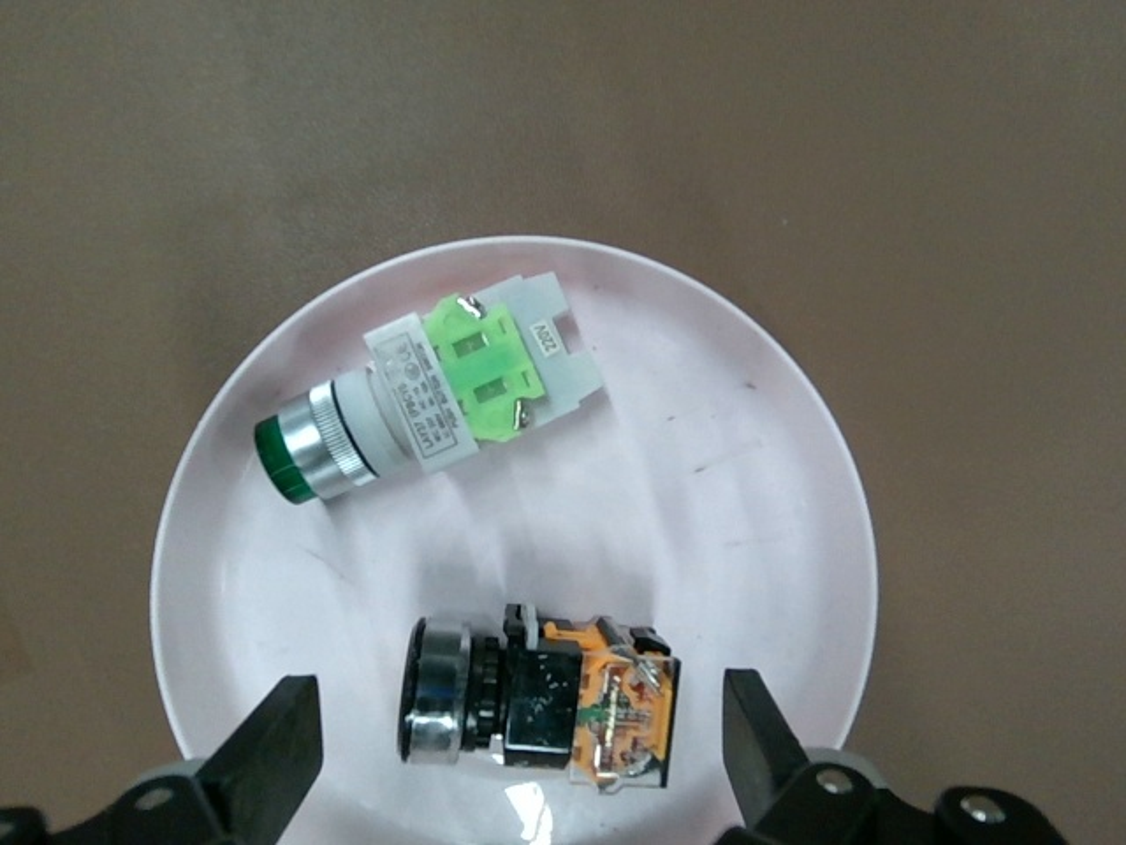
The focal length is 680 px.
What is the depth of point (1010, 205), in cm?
20.0
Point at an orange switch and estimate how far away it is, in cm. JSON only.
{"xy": [546, 690], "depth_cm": 16.5}
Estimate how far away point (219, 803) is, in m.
0.110
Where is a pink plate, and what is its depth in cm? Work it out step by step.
Pixel: (755, 456)
Edges: (157, 540), (873, 540)
Apparent span = 873 - 157 = 716 px
Physical span ≈ 18.3 cm
Depth = focal length × physical span / apparent span = 680 × 18.3 / 716 = 17.4 cm
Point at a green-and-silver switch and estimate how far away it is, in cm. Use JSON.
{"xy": [442, 391], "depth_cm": 16.0}
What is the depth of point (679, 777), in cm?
19.2
